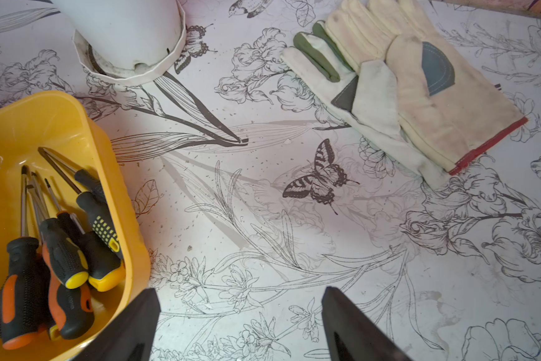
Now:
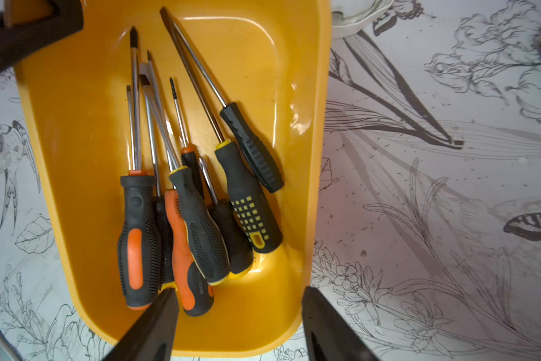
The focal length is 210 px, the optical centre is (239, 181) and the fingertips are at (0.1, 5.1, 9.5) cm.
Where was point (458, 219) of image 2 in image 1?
[252, 198]
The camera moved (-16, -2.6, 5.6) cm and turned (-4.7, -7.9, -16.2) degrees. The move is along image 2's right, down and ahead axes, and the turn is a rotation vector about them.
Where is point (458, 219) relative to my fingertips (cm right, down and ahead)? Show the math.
Same point in image 1: (252, 198)
Lens distortion: small
Corrected for the turn = (252, 198) rotated by (4.7, 7.9, 16.2) degrees = (278, 188)
Shift in x = 278 - 458 = -180 px
Pixels from centre = 278 - 239 = 39 px
Depth = (focal length * move right - pixels from centre * move ahead) / shift = (210 * (-16) - 39 * 5.6) / (-180) = (-3360 - 218.4) / (-180) = -3578.4 / (-180) = 19.9 cm
Right of the camera ≈ 20.8 cm
Down from the camera ≈ 3.4 cm
From the fingertips = (right, down, depth) - fingertips = (20.8, 3.4, 19.9) - (0.1, 5.1, 9.5) = (20.7, -1.7, 10.4) cm
Is that point where the fingertips would close? no
